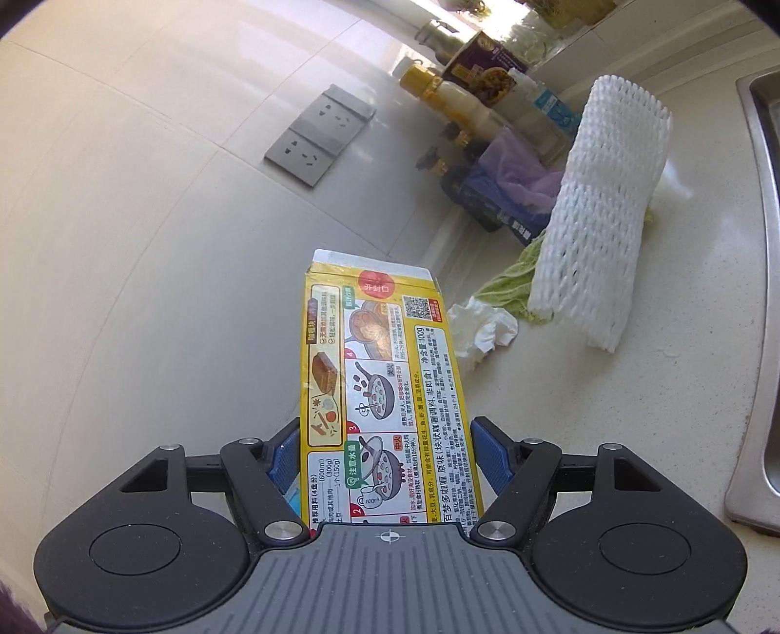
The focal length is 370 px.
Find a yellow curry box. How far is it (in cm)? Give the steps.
Location: (385, 386)
Endpoints: (301, 390), (462, 390)
Span in pixels = 462 − 301 = 161 px
Actual span ≈ 5.6 cm
Distance from the camera = focal length × actual span ÷ span in pixels = 370 × 5.6 ÷ 161 = 12.9 cm
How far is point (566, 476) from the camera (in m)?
0.081
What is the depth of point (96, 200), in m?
0.371
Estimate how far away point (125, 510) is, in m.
0.051
